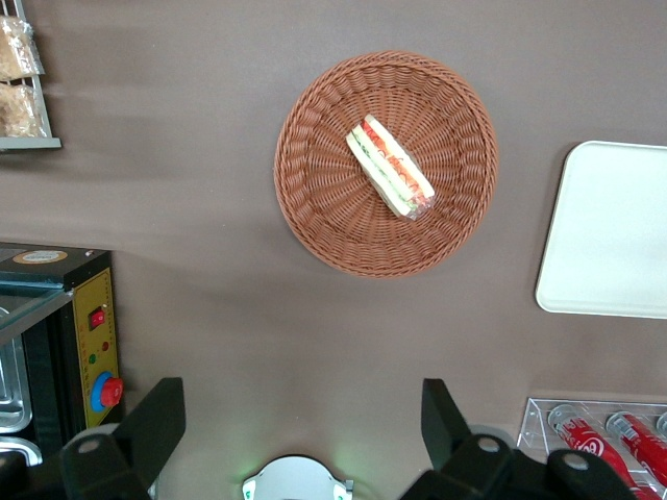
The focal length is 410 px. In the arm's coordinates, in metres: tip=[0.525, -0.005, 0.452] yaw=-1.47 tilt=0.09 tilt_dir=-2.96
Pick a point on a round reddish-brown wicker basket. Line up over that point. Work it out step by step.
Round reddish-brown wicker basket: pixel (313, 208)
Going straight down, the gripper lands at: (323, 215)
Error right in the image ≈ -0.015 m
Error up in the image ≈ 0.011 m
Image right, in the arm's axes = (cos(yaw), sin(yaw)) = (cos(-1.47), sin(-1.47)) = (0.101, -0.995)
Image up, in the arm's axes = (-sin(yaw), cos(yaw)) = (0.995, 0.101)
Move = error right · image right + error up · image up = -0.015 · (0.101, -0.995) + 0.011 · (0.995, 0.101) = (0.009, 0.016) m
New position = tip + move = (0.525, -0.005) + (0.009, 0.016) = (0.534, 0.011) m
Distance to move = √(0.009² + 0.016²) = 0.018 m
Already lined up (within 0.02 m)? 0.018 < 0.02, so yes
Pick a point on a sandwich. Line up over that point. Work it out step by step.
Sandwich: pixel (392, 167)
Going straight down, the gripper lands at: (323, 215)
Error right in the image ≈ 0.087 m
Error up in the image ≈ 0.071 m
Image right, in the arm's axes = (cos(yaw), sin(yaw)) = (cos(-1.47), sin(-1.47)) = (0.101, -0.995)
Image up, in the arm's axes = (-sin(yaw), cos(yaw)) = (0.995, 0.101)
Move = error right · image right + error up · image up = 0.087 · (0.101, -0.995) + 0.071 · (0.995, 0.101) = (0.079, -0.079) m
New position = tip + move = (0.525, -0.005) + (0.079, -0.079) = (0.604, -0.084) m
Distance to move = √(0.079² + (-0.079)²) = 0.112 m
Already lined up (within 0.02 m)? 0.112 ≥ 0.02, so no
